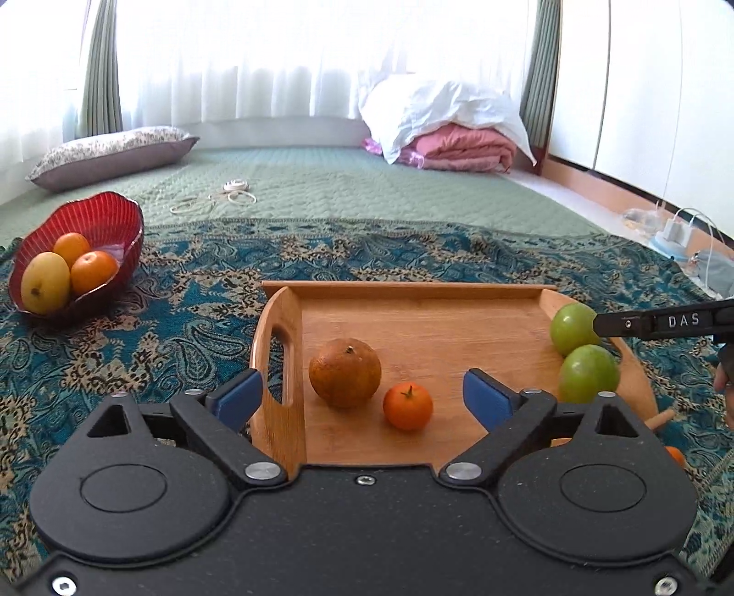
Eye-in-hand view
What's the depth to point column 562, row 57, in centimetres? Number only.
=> 124.1
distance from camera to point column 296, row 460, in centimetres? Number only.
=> 19.6
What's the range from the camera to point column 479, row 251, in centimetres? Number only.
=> 55.4
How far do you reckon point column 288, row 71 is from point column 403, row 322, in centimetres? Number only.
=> 147.8
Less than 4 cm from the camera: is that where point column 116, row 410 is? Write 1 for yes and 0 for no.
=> 0
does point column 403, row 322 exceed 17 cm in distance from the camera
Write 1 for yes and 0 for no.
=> 1
